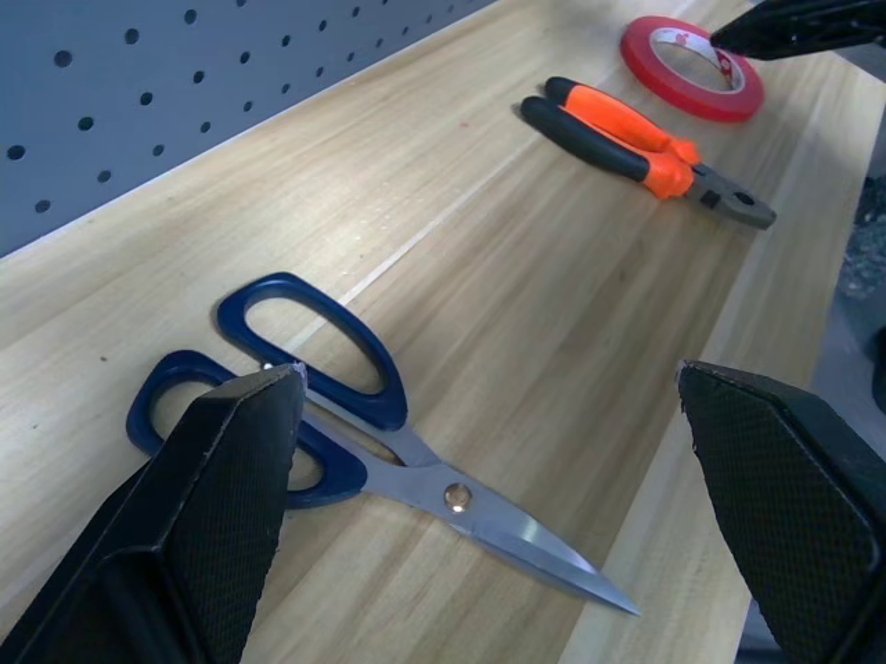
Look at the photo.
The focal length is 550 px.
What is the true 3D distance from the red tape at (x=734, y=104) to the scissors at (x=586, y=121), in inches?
Close to 5.4 inches.
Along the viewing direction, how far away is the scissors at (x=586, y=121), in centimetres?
I'd estimate 33.2 centimetres.
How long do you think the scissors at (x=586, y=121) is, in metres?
Best guess, 0.152 metres.
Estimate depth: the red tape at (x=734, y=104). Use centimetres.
Maybe 38.5 centimetres.
